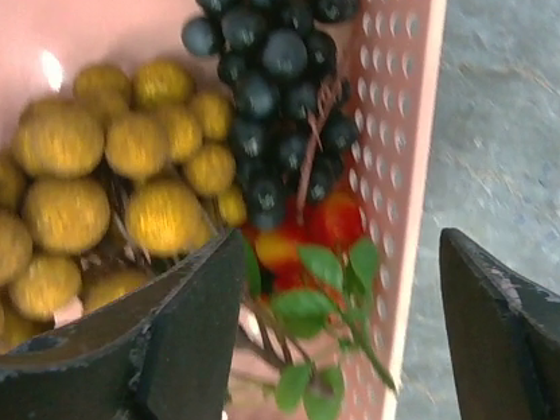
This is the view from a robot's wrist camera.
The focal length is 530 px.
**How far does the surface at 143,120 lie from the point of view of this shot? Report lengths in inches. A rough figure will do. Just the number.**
7

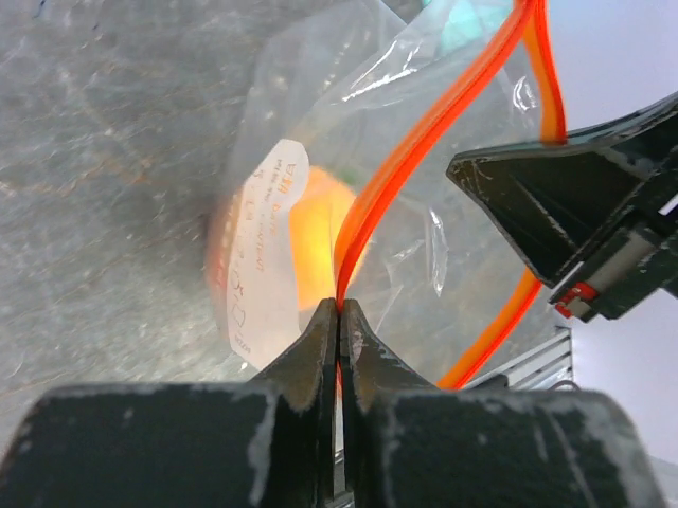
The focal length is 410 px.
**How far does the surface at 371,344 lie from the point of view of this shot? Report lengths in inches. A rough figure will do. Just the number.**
4

